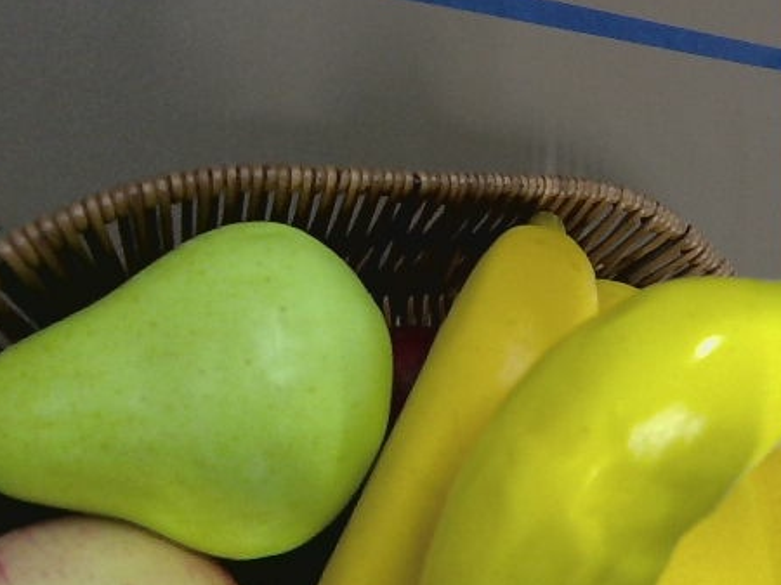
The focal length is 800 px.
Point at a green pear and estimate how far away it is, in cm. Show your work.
Location: (203, 408)
Opposite edges: (52, 505), (380, 312)
Apparent span = sqrt((380 - 52)**2 + (505 - 312)**2) = 381 px
Real span ~ 8.4 cm
Distance from the camera = focal length * real span / apparent span = 800 * 8.4 / 381 = 17.6 cm
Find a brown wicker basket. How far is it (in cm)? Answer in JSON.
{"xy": [412, 231], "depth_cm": 23.6}
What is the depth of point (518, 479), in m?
0.128
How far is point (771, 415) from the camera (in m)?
0.125
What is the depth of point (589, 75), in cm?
31.6
